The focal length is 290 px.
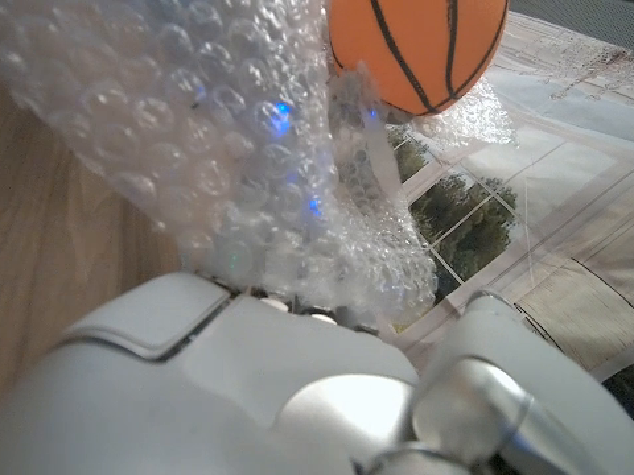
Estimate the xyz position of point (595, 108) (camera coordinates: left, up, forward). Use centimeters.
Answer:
(-48.8, 20.8, 49.1)

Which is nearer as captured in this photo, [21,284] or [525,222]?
[21,284]

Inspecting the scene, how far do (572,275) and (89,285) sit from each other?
0.54 meters

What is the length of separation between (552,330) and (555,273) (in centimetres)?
7.6

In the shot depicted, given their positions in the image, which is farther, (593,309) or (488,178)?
(488,178)

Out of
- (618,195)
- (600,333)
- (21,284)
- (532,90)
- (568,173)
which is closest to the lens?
(21,284)

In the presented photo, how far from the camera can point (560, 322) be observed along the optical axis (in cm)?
37.1

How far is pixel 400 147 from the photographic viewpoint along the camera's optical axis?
0.57 meters

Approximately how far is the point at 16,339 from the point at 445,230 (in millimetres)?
488

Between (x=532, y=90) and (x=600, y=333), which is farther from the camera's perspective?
(x=532, y=90)

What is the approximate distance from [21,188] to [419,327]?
1.458ft

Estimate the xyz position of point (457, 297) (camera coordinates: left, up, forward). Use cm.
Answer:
(-21.5, -8.5, 43.1)

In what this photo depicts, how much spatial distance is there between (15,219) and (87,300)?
2.04 inches

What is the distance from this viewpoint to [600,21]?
103.0cm

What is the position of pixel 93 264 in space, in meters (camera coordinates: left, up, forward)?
(0.143, -0.016, 0.197)

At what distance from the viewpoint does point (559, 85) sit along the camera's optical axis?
0.56 meters

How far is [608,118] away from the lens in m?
0.47

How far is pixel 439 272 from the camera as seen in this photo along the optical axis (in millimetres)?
456

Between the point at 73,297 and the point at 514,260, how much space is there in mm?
500

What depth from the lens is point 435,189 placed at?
0.51 meters

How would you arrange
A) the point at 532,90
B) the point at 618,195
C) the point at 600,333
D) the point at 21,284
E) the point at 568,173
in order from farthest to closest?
the point at 532,90 > the point at 568,173 > the point at 618,195 > the point at 600,333 > the point at 21,284

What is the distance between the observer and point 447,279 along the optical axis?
1.469 ft

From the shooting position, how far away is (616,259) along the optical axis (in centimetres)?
37.5
